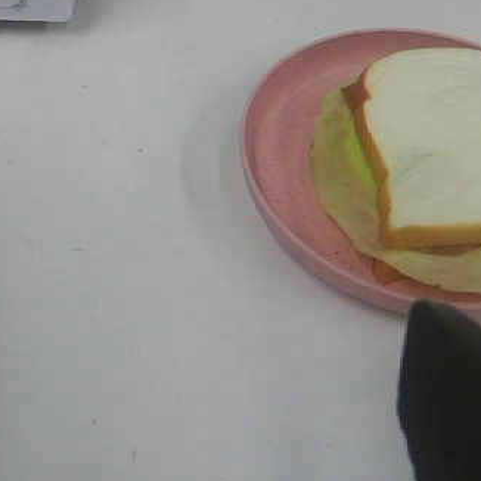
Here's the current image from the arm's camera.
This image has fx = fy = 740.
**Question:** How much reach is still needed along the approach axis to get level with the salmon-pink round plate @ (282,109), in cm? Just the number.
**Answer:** 35.0

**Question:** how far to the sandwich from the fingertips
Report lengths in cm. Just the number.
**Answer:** 29.9

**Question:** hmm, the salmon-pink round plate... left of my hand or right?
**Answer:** right

